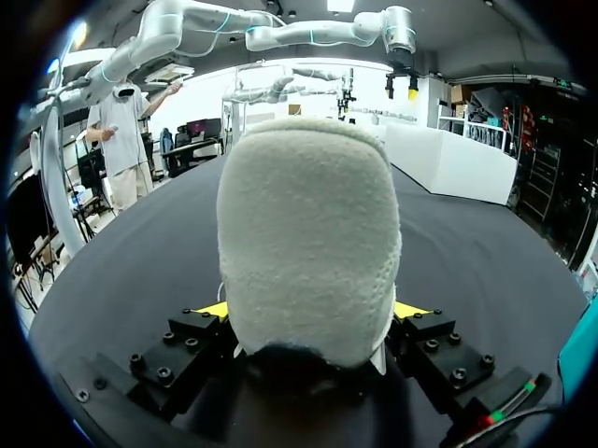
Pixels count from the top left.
Input: Give the depth of the surface at (475,185) relative to the camera. Answer in cm. Roughly is fine. Use a full sentence.
Output: Relative to the camera, the surface at (475,185) sits at a depth of 34 centimeters.
Input: What depth would a depth sensor at the camera report for the surface at (222,354) in cm? Roughly is fine. Use a full sentence.
Output: The surface at (222,354) is at a depth of 7 centimeters.
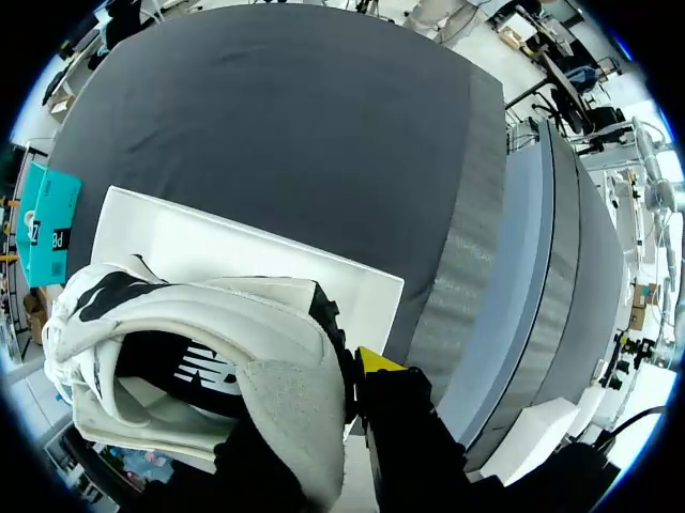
Input: Give the depth of the surface at (339,125) relative to the camera. Answer in cm. Roughly is fine. Use a full sentence.
Output: Relative to the camera, the surface at (339,125) sits at a depth of 33 centimeters.
Input: What depth would a depth sensor at the camera report for the surface at (316,219) in cm? Roughly is fine. Use a full sentence.
Output: The surface at (316,219) is at a depth of 33 centimeters.
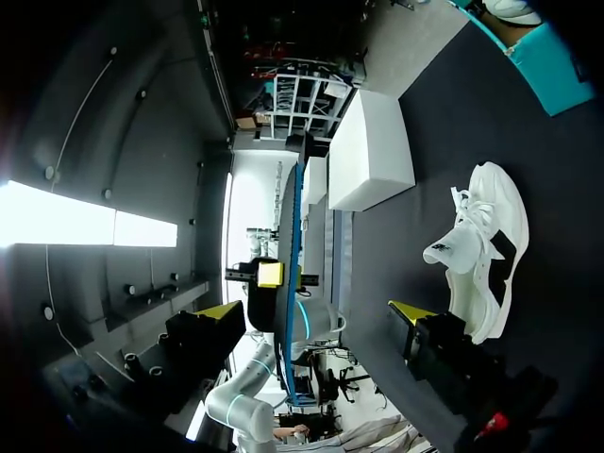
Input: Give the depth of the surface at (294,251) relative to the camera. Answer in cm. Roughly is fine. Use a full sentence.
Output: Relative to the camera, the surface at (294,251) sits at a depth of 15 centimeters.
Input: What depth would a depth sensor at the camera report for the surface at (207,230) in cm? Roughly is fine. Use a full sentence.
Output: The surface at (207,230) is at a depth of 437 centimeters.
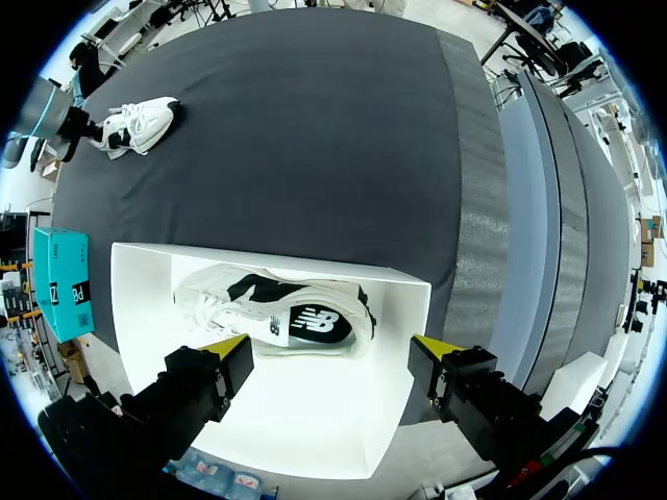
Input: Give the depth of the surface at (247,260) relative to the camera. Answer in cm. Roughly is fine. Use a full sentence.
Output: Relative to the camera, the surface at (247,260) sits at a depth of 21 centimeters.
Input: What depth would a depth sensor at the camera report for the surface at (435,234) in cm? Roughly is fine. Use a full sentence.
Output: The surface at (435,234) is at a depth of 32 centimeters.
